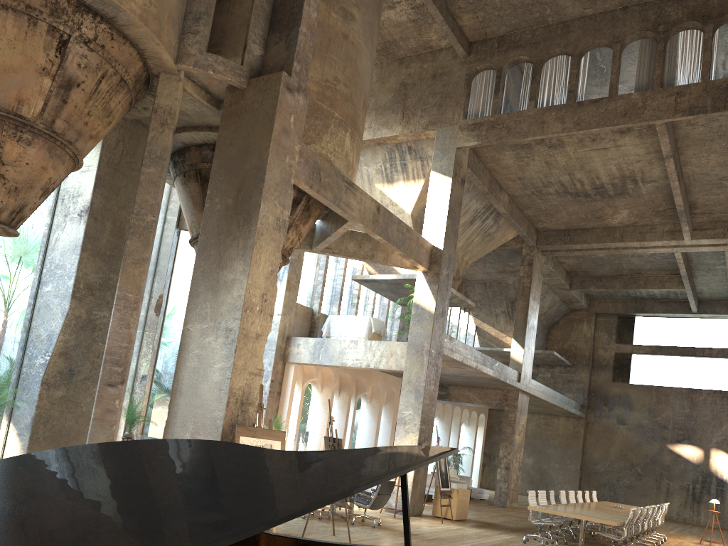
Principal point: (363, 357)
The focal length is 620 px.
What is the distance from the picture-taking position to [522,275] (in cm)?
2133

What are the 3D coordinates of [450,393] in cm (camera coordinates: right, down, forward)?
(303, 126, 2193)

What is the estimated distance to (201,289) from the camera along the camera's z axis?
28.8 feet

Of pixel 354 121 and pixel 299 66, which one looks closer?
pixel 299 66

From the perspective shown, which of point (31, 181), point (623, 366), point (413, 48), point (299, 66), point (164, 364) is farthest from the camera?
point (164, 364)

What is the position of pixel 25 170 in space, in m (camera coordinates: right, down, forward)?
(-4.38, -2.43, 8.10)

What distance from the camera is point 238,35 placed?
35.6ft

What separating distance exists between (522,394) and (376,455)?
1977 cm

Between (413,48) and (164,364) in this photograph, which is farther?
(164,364)

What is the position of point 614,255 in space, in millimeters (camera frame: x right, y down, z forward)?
(9093, -3697, 22669)

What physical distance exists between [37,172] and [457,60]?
36.1ft

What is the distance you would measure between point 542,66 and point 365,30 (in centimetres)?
482

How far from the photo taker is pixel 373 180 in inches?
683

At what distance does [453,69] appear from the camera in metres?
15.5

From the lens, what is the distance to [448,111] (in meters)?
15.4

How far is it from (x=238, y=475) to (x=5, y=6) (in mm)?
8117

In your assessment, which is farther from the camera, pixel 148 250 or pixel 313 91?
pixel 313 91

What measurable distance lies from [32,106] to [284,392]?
1034 centimetres

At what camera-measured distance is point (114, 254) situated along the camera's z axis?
10612mm

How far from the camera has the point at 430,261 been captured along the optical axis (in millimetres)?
14844

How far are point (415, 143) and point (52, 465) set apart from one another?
1575 cm

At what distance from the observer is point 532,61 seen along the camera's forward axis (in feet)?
47.3

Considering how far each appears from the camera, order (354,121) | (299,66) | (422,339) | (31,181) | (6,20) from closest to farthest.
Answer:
(6,20) < (31,181) < (299,66) < (354,121) < (422,339)
